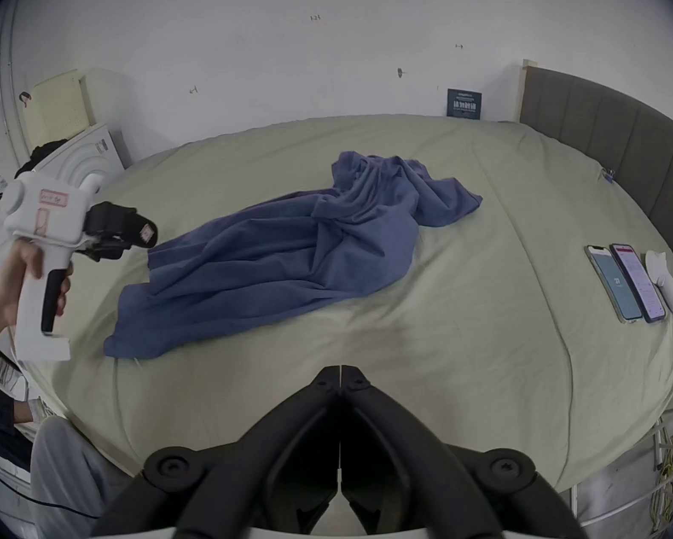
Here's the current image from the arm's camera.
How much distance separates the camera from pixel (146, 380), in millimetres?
about 195 mm
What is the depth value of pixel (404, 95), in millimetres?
about 868 mm
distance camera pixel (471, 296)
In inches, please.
about 9.1 in
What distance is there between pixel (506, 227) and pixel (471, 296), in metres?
about 0.155 m
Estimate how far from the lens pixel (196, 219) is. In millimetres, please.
about 388 mm
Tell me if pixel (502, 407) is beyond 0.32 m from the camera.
no
